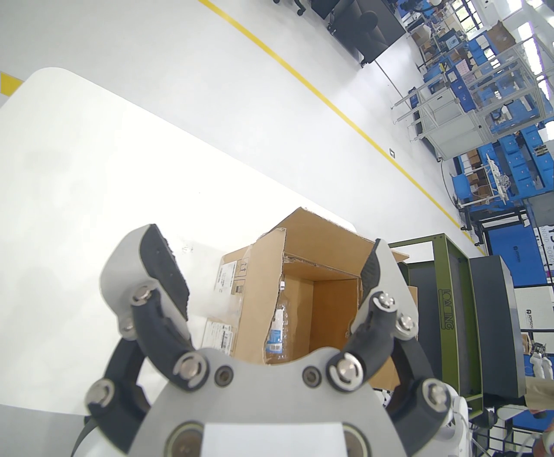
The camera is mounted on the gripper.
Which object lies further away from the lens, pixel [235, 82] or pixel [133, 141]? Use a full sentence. Of the pair pixel [235, 82] and pixel [133, 141], the one farther out is pixel [235, 82].
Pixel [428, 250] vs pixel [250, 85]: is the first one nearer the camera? no
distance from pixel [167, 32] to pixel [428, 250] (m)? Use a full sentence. The Euclidean distance from pixel [167, 32] to pixel [428, 250] measures 3.29 meters.
